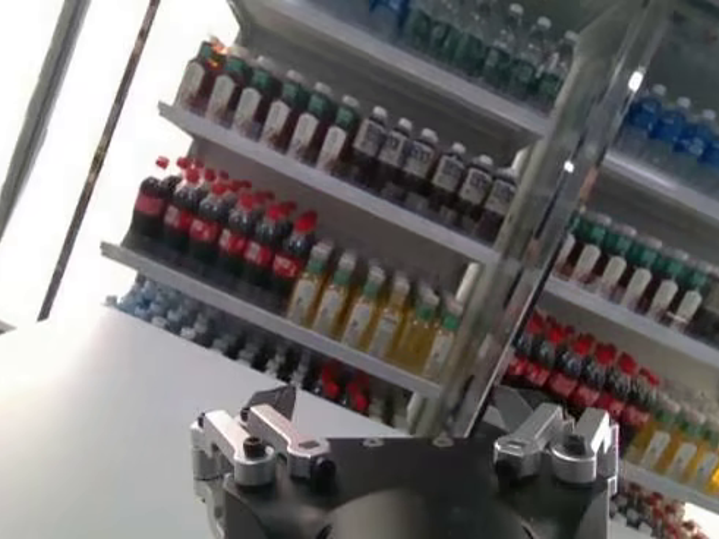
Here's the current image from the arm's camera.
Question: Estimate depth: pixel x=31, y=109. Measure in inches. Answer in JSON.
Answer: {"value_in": 68.4}

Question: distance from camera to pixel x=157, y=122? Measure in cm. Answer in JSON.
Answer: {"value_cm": 162.7}

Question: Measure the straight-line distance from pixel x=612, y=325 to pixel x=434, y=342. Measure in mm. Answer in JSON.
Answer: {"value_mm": 696}

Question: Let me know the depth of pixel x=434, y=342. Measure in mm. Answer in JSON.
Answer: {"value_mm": 1180}

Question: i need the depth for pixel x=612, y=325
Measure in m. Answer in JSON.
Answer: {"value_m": 1.501}

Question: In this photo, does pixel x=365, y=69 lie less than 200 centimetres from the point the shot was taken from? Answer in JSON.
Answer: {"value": true}

